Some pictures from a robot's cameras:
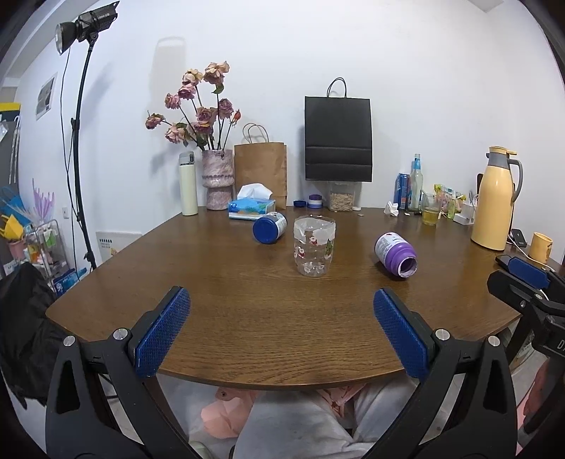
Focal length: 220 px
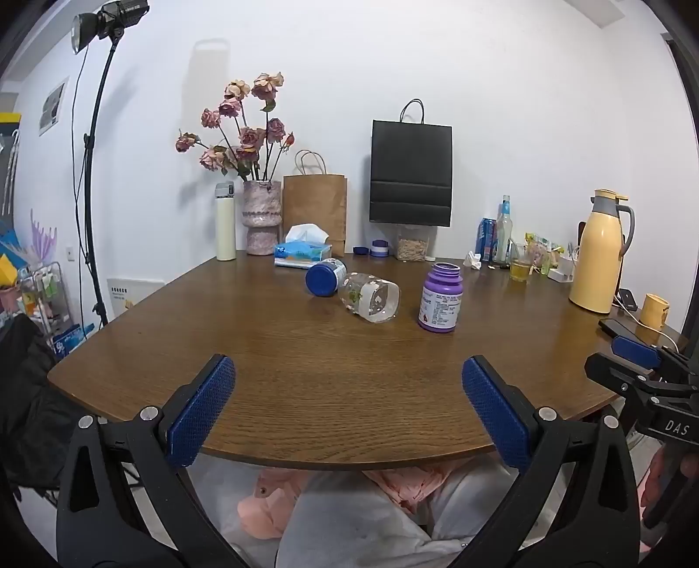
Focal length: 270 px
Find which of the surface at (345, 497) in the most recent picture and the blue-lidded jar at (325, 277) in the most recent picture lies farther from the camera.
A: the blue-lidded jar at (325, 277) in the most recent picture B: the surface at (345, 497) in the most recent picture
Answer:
A
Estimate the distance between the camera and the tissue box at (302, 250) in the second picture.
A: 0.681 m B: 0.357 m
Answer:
A
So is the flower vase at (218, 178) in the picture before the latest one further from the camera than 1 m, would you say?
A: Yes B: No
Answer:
B
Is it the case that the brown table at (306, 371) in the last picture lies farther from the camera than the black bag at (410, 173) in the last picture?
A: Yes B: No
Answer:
B
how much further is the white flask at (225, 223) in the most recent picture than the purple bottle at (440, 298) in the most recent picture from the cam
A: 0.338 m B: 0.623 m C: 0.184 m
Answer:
A
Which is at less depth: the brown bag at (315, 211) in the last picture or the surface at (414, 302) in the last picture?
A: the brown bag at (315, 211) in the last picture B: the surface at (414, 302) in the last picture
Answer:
B
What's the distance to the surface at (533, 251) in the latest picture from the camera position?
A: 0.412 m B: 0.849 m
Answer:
B
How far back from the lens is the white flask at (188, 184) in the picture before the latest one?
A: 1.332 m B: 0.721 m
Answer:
B
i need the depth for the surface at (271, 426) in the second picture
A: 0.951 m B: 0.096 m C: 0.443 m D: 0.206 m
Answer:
D
